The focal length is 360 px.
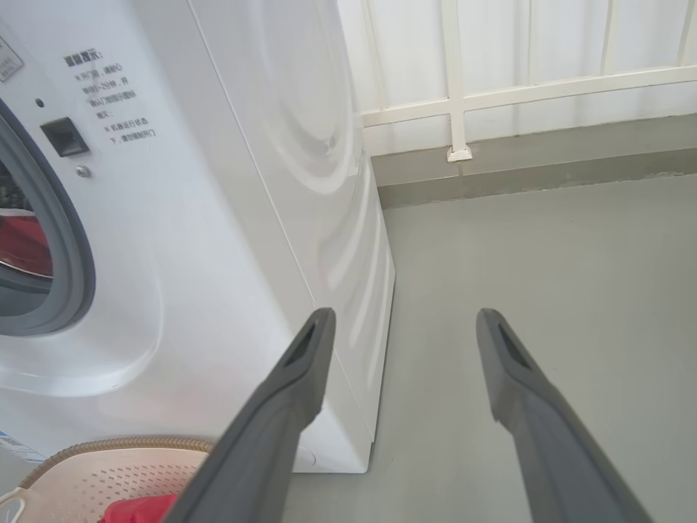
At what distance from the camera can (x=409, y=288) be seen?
80.3 cm

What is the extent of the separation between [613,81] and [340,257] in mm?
1045

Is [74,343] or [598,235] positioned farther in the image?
[598,235]

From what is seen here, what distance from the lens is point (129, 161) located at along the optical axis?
237mm

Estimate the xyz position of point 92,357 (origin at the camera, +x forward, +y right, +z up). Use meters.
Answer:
(0.415, -0.281, -0.106)

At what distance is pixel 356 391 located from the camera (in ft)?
1.498

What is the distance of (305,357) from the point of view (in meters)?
0.088

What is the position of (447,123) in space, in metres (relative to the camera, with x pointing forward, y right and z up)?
(1.155, 0.321, 0.447)

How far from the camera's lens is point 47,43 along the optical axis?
0.206m

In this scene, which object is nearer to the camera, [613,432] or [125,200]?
[125,200]

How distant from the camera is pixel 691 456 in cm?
36.8

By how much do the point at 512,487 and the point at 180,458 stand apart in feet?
1.387

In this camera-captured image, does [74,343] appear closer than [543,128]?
Yes

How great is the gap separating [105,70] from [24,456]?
2.363 ft

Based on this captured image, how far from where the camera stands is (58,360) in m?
0.431

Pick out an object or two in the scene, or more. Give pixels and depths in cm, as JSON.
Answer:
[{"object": "white railing", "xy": [583, 87], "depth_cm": 97.2}]

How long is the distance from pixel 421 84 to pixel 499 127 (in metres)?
0.300

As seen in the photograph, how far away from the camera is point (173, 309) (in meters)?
0.314
